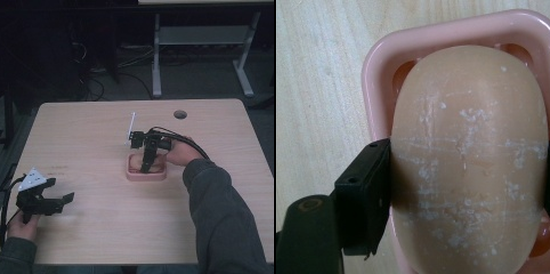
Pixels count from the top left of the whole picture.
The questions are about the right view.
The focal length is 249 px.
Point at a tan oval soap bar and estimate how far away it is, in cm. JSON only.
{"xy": [468, 166], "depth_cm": 7.3}
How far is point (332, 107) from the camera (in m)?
0.14
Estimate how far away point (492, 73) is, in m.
0.07
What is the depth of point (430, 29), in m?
0.10
